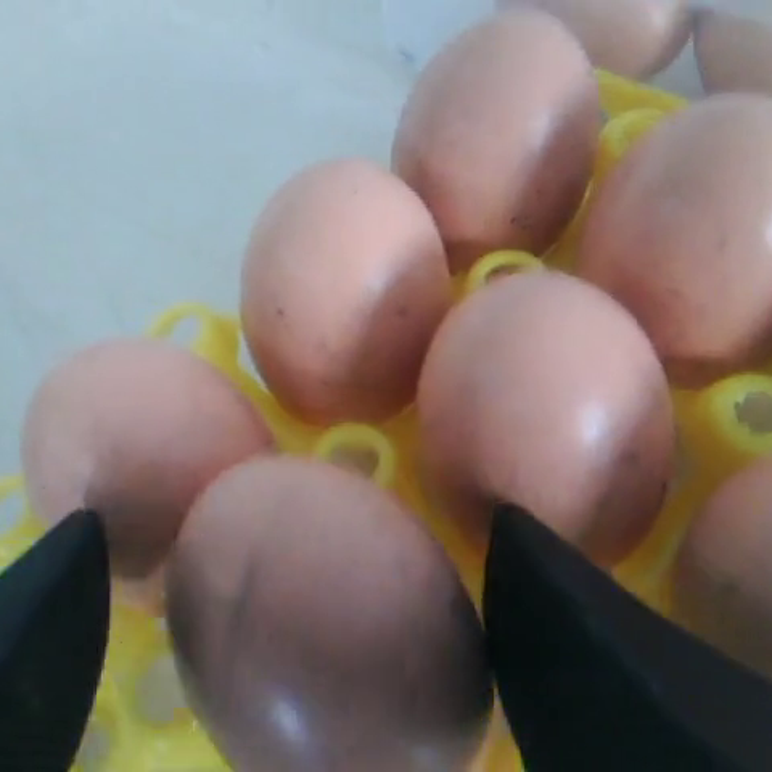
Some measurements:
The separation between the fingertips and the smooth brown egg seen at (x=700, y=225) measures 0.084 m.
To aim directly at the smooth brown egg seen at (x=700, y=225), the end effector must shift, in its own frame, up.
